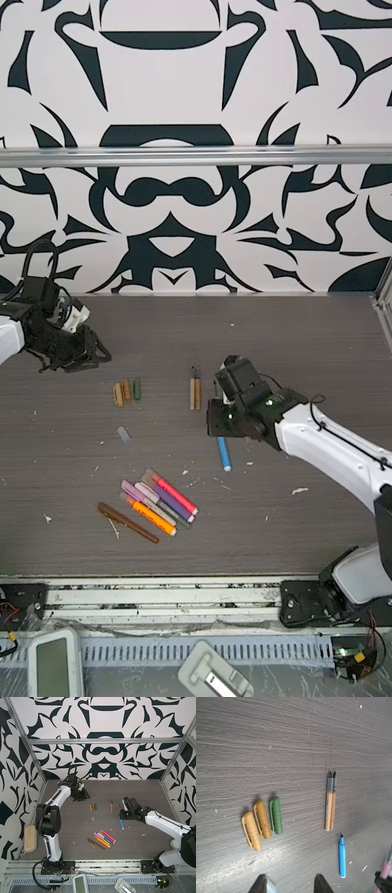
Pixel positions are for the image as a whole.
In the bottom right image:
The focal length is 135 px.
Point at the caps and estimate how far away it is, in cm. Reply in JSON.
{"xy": [262, 820], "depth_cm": 20.2}
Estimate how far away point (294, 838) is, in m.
0.26
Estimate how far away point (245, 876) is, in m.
0.21
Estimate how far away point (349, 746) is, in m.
0.31
